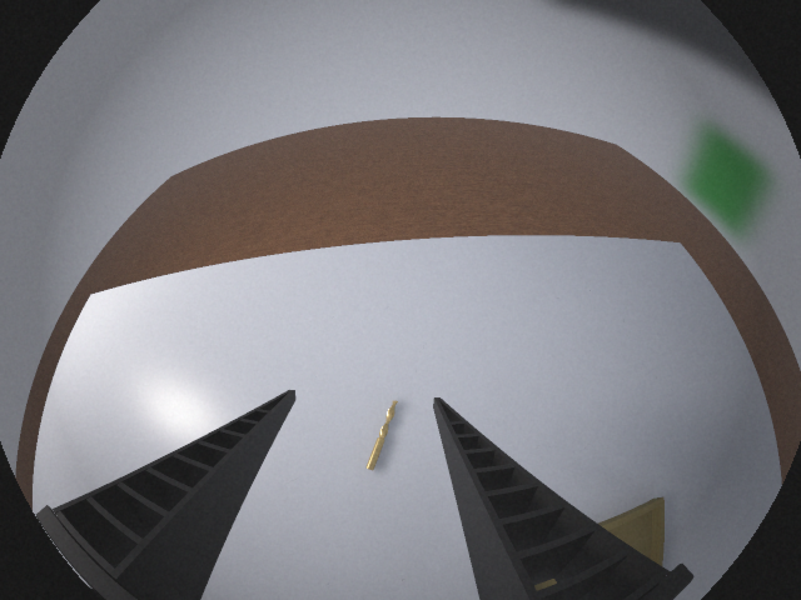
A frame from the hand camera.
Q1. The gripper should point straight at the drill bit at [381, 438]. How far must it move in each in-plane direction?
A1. 0.4 cm right and 7.3 cm down

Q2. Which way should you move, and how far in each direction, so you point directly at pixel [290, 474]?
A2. 7.3 cm left and 10.7 cm down

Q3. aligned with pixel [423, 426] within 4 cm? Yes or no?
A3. no

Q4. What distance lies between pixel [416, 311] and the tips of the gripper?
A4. 17.0 cm

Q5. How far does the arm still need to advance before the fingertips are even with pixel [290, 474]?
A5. 5.2 cm

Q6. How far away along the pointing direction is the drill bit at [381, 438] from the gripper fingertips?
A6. 6.9 cm

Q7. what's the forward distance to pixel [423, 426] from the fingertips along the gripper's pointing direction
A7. 7.8 cm

